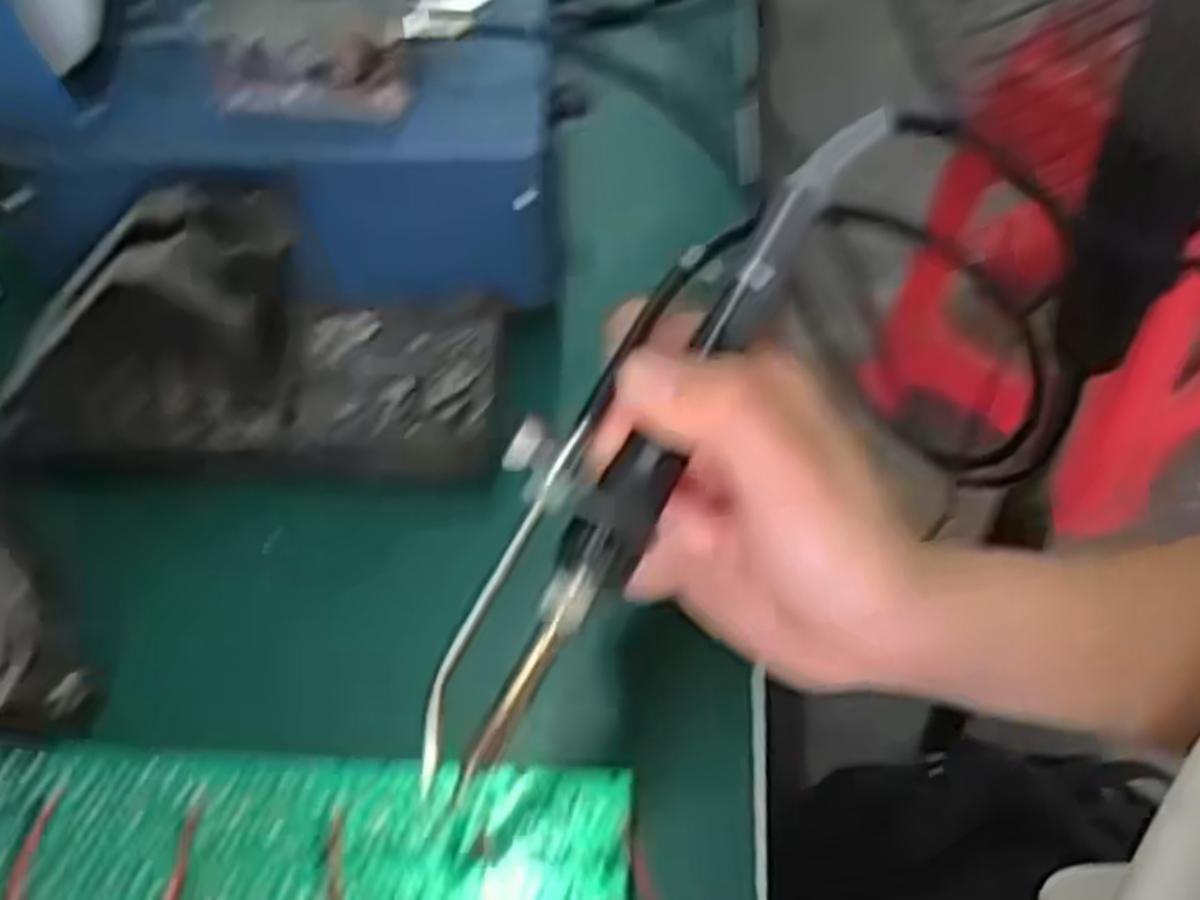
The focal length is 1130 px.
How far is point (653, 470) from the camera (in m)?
0.264
